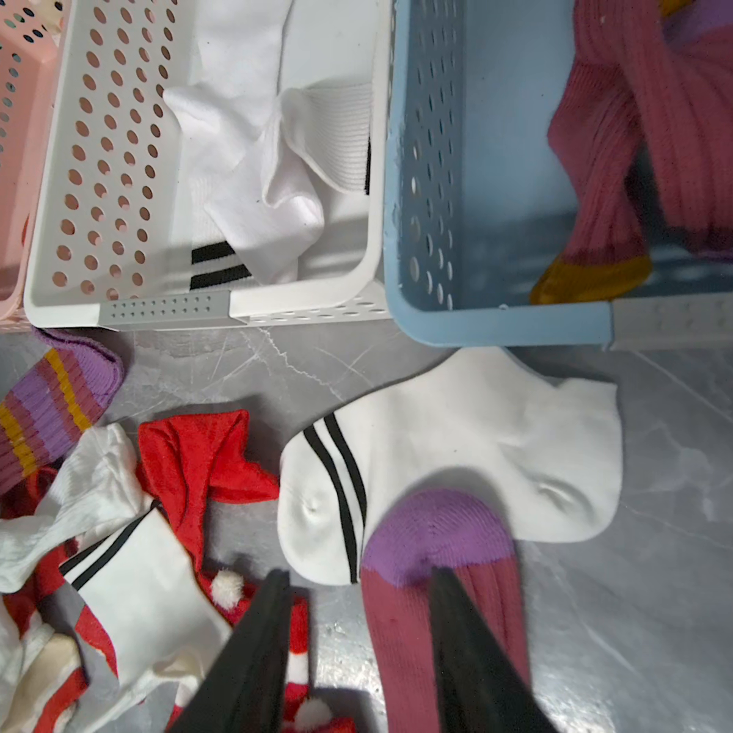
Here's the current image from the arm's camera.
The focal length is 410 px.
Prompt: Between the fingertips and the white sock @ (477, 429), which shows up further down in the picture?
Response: The fingertips

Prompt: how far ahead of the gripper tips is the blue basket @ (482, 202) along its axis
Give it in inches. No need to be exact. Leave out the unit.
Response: 6

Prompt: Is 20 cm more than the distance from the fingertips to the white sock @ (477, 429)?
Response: Yes

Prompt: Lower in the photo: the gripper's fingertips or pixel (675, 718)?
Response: Pixel (675, 718)

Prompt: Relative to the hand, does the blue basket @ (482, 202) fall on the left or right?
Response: right

